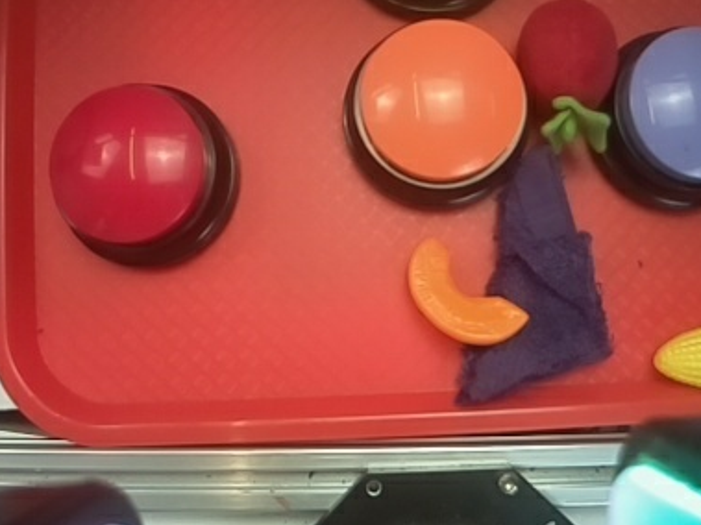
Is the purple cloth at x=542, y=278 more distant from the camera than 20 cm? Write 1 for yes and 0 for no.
1

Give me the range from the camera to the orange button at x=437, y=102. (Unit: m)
Its depth is about 0.265 m.

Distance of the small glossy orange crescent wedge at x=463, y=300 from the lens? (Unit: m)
Roughly 0.274 m from the viewpoint.

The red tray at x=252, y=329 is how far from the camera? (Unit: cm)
It's 29.5 cm away.

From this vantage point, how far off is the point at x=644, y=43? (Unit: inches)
10.8 in.

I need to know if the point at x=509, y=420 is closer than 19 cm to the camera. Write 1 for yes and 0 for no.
0

